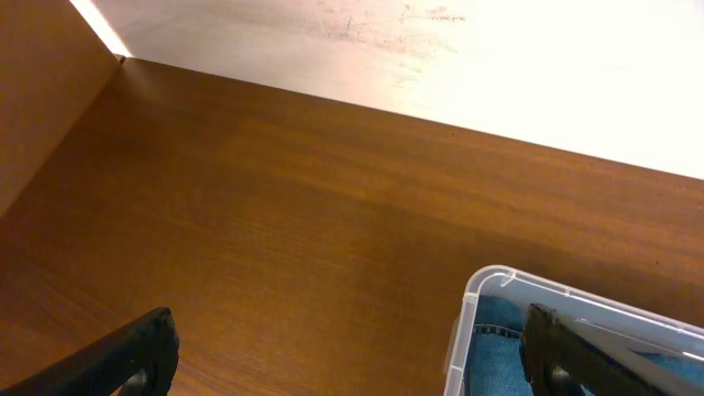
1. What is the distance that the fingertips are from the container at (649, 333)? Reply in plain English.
The fingertips are 313 mm from the container.
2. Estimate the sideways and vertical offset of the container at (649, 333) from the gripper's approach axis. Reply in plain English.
Go 238 mm to the right and 150 mm down.
